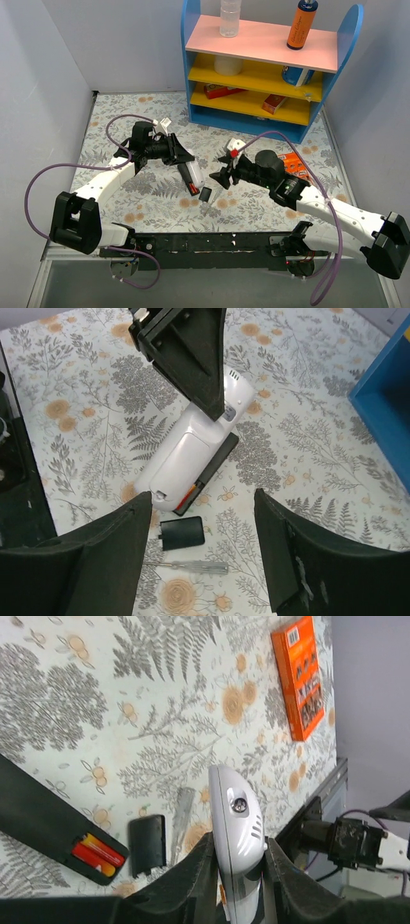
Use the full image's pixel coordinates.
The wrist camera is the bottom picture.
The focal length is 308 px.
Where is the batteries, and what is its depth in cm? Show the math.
Position in the image: (98, 853)
Edge pixels: (91, 866), (105, 844)
Apparent size = sqrt((105 - 91)^2 + (866 - 844)^2) = 26 px
Real size: about 2.0 cm
Distance = focal length * real size / apparent size = 308 * 2.0 / 26 = 23.7 cm
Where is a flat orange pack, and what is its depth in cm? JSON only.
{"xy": [301, 673], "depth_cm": 47.5}
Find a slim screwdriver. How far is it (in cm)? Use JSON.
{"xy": [182, 814], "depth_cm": 33.5}
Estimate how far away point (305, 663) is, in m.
0.480
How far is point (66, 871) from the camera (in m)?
0.238
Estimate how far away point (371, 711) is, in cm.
69.7
